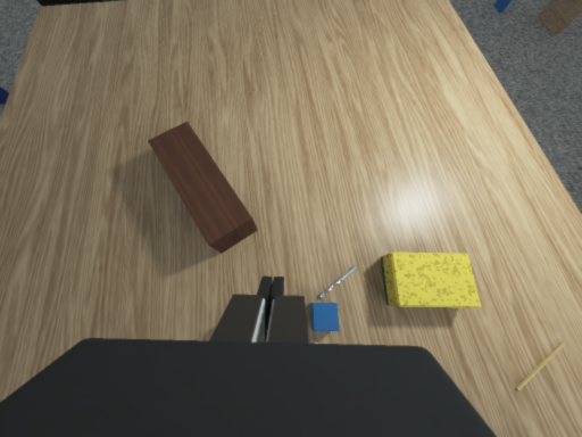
The distance between the lens and the block seen at column 202, row 188 is 25.6 centimeters.
The distance between the lens and the cube seen at column 324, row 316 is 23.4 centimeters.
The distance between the lens and point column 300, row 98 is 36.8 centimeters.
The distance between the lens and the sponge seen at column 429, row 280 is 24.3 centimeters.
